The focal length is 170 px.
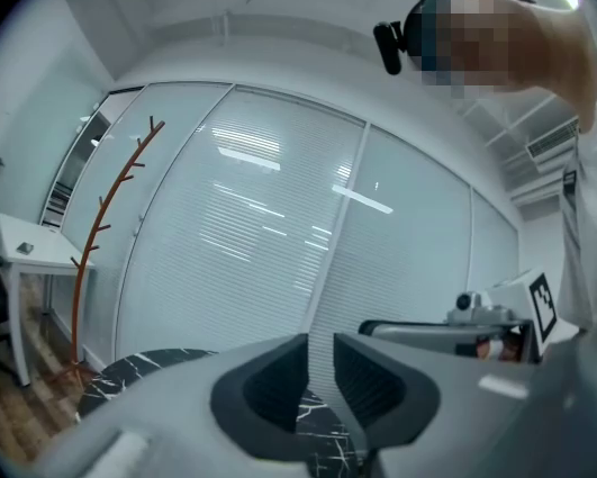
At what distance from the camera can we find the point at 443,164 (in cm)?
109.4

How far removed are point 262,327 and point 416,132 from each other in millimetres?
1850

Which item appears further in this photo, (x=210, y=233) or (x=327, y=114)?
(x=327, y=114)

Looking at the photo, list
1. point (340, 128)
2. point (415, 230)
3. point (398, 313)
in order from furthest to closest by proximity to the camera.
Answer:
point (340, 128)
point (415, 230)
point (398, 313)

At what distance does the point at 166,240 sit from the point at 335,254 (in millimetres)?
947

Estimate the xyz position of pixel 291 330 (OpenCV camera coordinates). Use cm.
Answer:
(-4.0, 47.0, 80.4)

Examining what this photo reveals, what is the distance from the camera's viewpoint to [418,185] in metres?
1.04

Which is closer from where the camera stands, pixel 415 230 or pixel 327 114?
pixel 415 230

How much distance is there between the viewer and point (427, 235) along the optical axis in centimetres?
96.9

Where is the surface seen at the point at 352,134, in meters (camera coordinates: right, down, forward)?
(0.375, -0.762, 1.094)

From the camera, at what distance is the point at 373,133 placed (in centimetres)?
110.2

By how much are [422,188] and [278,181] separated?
1015 millimetres

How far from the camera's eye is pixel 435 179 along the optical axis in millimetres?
1071

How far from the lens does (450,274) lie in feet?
3.02

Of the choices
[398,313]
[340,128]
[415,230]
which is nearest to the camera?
[398,313]

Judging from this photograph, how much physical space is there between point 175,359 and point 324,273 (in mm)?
789

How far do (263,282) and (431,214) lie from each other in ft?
3.95

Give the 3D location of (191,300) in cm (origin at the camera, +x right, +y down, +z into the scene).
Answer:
(-56.6, 31.4, 78.4)

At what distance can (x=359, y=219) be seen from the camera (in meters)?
0.96

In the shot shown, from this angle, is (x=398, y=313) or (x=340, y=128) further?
(x=340, y=128)

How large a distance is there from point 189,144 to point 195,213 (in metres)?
0.51

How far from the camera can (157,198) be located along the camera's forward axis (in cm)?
87.0

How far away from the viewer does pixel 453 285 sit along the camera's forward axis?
0.91m
